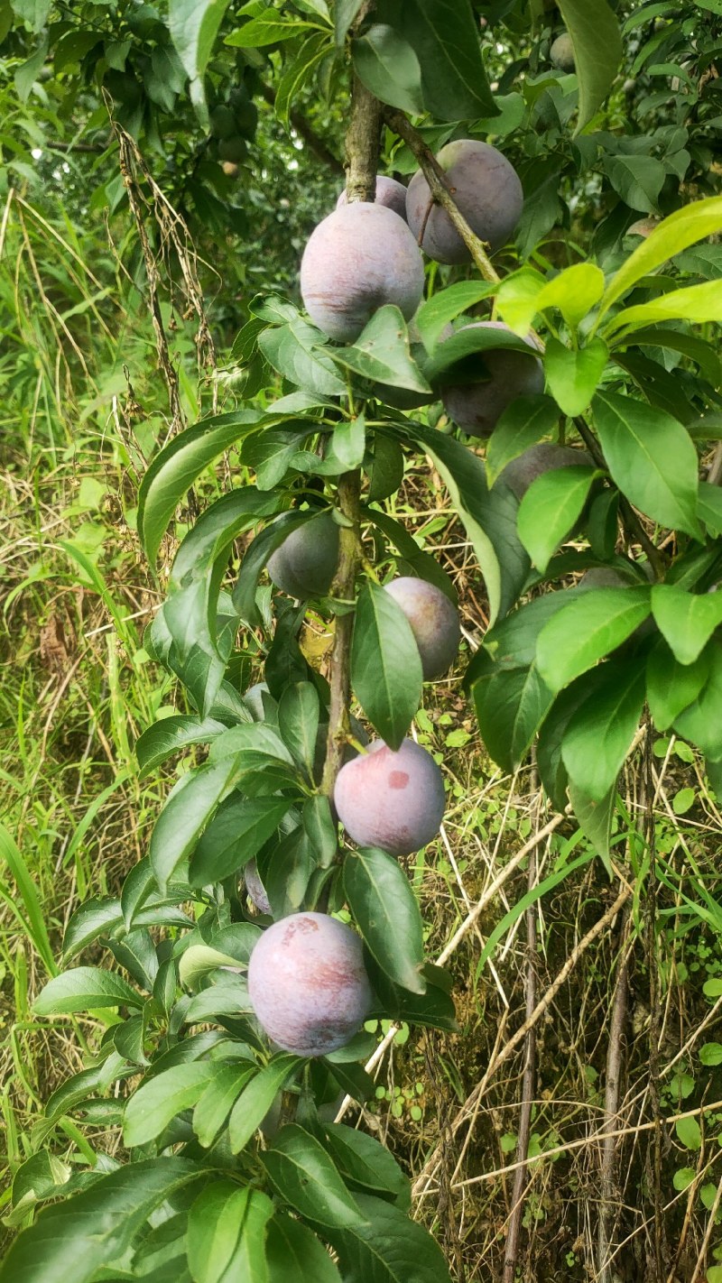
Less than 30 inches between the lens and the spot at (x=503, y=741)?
Yes
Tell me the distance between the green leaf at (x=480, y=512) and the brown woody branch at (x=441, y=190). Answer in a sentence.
My estimate is 5.8 inches.
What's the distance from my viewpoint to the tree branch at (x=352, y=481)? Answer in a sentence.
It's 23.5 inches away.
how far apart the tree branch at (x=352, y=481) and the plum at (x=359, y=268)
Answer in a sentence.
I'd say 3.7 inches.
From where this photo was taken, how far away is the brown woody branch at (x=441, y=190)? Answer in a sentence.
It's roughly 22.9 inches from the lens.
